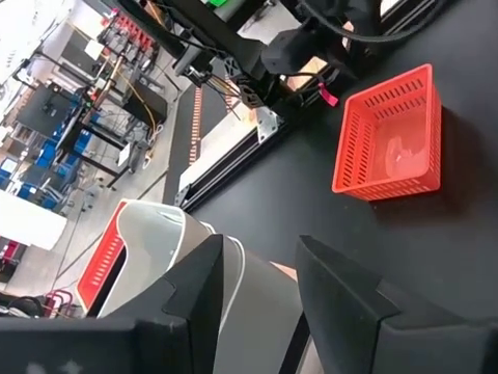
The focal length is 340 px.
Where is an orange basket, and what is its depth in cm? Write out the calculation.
Location: (389, 149)
Edge pixels: (386, 198), (387, 81)
Size in the image = sqrt((387 - 386)^2 + (198 - 81)^2) = 117 px
Real size ≈ 14.7 cm
Depth = focal length * real size / size in the image = 340 * 14.7 / 117 = 42.7 cm
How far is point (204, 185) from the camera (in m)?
0.78
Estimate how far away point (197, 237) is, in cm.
18.4
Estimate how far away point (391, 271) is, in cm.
36.1
